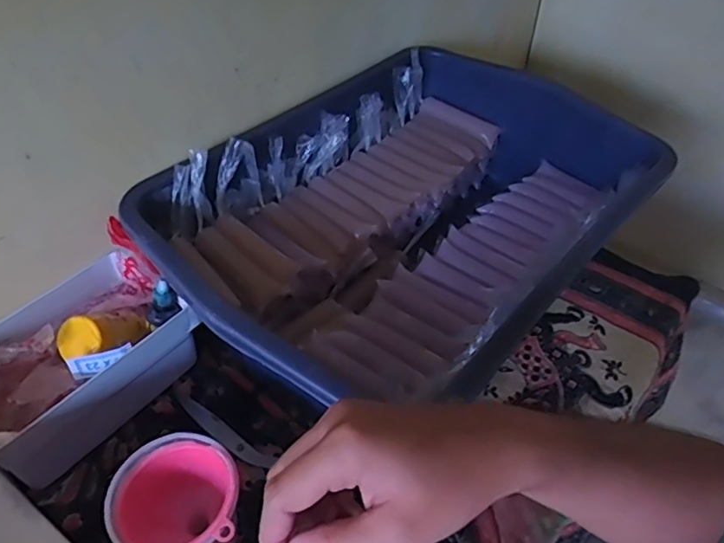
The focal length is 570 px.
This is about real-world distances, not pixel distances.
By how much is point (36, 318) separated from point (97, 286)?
0.197ft

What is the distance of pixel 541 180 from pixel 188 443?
0.50 meters

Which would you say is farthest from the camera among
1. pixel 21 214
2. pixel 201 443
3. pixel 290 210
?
pixel 290 210

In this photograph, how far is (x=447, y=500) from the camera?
0.26 meters

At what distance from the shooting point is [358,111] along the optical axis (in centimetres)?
68.8

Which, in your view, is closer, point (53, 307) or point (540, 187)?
point (53, 307)

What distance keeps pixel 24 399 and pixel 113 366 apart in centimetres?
6.9

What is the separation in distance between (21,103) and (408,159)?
1.388ft

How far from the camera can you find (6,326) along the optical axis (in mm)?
498

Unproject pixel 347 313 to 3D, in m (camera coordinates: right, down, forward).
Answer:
(-0.014, 0.041, 0.547)

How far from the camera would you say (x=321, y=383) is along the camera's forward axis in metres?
0.39

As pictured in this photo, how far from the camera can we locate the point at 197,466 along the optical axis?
0.41 metres

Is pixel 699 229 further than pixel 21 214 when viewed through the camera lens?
Yes

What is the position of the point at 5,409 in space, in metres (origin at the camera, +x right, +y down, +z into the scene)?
(-0.288, 0.111, 0.455)

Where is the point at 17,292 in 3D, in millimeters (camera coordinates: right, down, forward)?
(-298, 18, 489)

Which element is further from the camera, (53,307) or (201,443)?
(53,307)

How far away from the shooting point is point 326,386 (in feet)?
1.28

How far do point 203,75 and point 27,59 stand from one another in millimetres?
165

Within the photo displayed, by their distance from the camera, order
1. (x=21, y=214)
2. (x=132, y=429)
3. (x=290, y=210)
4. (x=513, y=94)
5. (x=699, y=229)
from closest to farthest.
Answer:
(x=21, y=214) < (x=132, y=429) < (x=290, y=210) < (x=513, y=94) < (x=699, y=229)

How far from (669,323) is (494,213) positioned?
0.733 ft

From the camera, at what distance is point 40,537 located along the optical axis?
415 millimetres

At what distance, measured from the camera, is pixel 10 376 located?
47.2 cm

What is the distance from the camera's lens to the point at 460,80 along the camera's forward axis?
737mm
